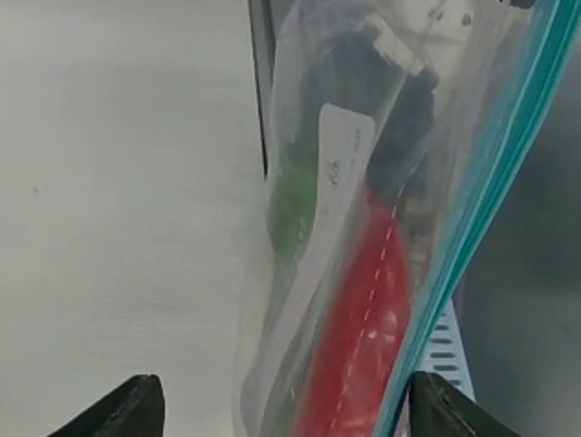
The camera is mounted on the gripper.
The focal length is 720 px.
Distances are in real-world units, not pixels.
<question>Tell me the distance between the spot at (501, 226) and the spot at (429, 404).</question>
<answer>48.1 cm</answer>
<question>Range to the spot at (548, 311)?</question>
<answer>54.1 cm</answer>
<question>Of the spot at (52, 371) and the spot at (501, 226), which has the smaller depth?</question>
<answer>The spot at (52, 371)</answer>
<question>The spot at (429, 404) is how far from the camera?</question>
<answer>12.4 cm</answer>
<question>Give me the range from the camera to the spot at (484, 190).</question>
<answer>13.7 cm</answer>
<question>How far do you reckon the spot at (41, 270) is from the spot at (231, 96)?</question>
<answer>22.2 cm</answer>
